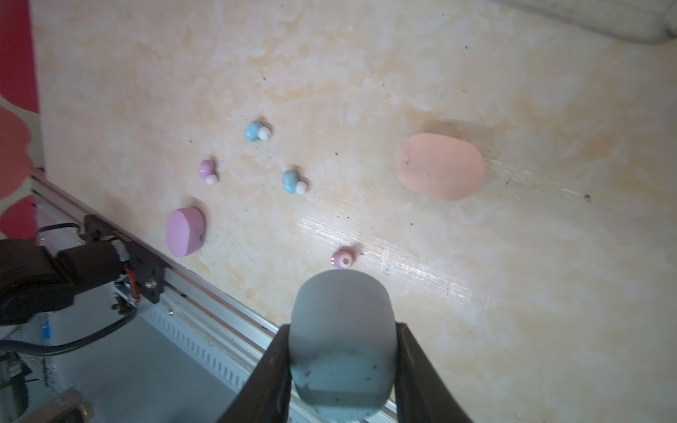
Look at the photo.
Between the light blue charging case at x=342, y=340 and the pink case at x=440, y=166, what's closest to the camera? light blue charging case
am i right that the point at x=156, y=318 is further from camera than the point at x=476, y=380 Yes
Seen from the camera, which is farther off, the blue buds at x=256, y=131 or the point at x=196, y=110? point at x=196, y=110
